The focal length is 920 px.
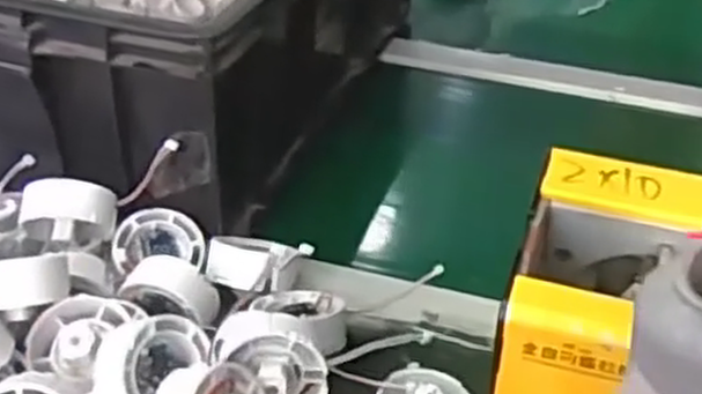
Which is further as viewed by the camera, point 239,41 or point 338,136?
point 338,136

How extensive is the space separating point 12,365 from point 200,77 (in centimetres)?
17.6

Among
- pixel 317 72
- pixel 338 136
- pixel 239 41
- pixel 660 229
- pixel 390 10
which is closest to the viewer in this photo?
pixel 660 229

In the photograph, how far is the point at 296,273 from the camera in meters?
0.571

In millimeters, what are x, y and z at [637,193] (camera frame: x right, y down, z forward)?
(134, -2, 426)

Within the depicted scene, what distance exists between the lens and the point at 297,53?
662 millimetres

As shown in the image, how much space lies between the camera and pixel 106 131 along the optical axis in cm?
56.2

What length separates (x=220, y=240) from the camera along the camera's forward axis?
57.8cm

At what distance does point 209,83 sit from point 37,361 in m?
0.171

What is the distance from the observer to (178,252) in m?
0.585

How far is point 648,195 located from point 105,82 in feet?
1.026

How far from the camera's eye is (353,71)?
2.692 ft

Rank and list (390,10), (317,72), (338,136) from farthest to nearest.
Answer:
(390,10) > (338,136) > (317,72)

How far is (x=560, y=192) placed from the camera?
42.5 centimetres

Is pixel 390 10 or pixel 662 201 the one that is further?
pixel 390 10

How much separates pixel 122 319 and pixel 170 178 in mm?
115

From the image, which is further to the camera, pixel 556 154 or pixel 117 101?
pixel 117 101

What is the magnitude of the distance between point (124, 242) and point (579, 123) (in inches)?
28.48

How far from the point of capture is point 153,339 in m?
0.446

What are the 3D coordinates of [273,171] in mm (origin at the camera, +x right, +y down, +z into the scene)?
(-56, -19, 677)

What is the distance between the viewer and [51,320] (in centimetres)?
49.5

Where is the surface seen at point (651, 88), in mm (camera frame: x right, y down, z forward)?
(271, -98, 818)

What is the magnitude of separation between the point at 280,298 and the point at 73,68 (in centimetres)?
18.2
